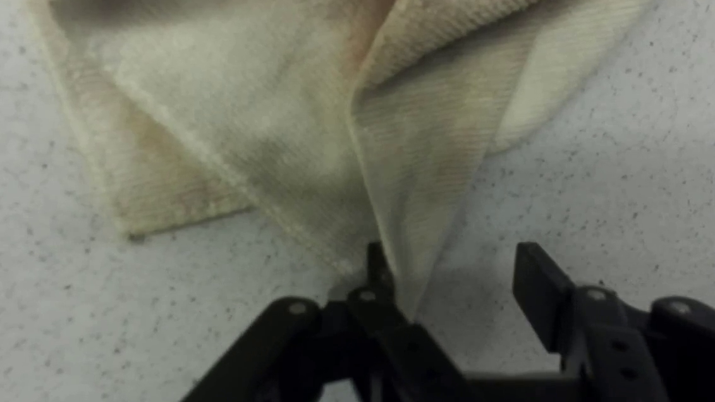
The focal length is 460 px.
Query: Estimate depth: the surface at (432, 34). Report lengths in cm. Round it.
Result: 13 centimeters
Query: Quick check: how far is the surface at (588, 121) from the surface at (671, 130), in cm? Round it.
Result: 4 centimeters
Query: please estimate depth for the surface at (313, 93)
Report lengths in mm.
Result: 142 millimeters
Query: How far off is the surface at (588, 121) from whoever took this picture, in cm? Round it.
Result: 18 centimeters
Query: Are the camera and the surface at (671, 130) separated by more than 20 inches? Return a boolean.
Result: False
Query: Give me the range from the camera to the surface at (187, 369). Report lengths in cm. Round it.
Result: 17 centimeters
